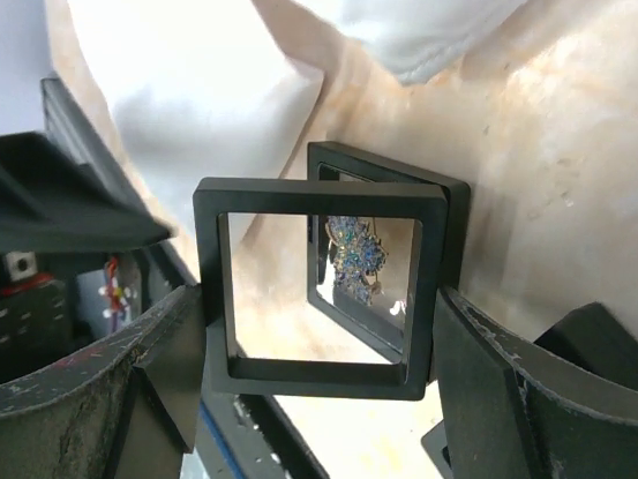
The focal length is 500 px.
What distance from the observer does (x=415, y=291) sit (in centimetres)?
14.2

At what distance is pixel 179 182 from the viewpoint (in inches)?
8.26

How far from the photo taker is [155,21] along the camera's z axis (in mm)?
187

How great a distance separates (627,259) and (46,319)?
21.7 centimetres

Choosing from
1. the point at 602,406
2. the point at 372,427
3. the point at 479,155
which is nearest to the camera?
the point at 602,406

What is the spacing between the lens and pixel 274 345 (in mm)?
274

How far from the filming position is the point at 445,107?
0.481 feet

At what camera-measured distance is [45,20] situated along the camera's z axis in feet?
2.094

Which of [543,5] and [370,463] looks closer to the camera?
[543,5]

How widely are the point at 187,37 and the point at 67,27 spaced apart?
1.373 ft

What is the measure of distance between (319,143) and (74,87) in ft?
1.494

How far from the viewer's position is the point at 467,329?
108 millimetres

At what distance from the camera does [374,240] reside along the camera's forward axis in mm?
174

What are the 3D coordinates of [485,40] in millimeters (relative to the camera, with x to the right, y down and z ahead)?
(45, -53, 131)

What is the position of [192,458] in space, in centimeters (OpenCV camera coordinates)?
(-10.8, 18.6, 42.9)

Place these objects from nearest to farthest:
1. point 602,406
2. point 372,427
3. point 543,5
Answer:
1. point 602,406
2. point 543,5
3. point 372,427

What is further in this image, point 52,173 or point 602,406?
point 52,173

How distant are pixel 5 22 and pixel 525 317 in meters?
0.712

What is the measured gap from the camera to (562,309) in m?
0.130

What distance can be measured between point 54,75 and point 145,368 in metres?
0.717

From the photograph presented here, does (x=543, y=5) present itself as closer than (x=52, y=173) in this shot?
Yes

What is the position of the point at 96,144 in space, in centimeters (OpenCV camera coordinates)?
(-23.6, -10.0, 53.1)
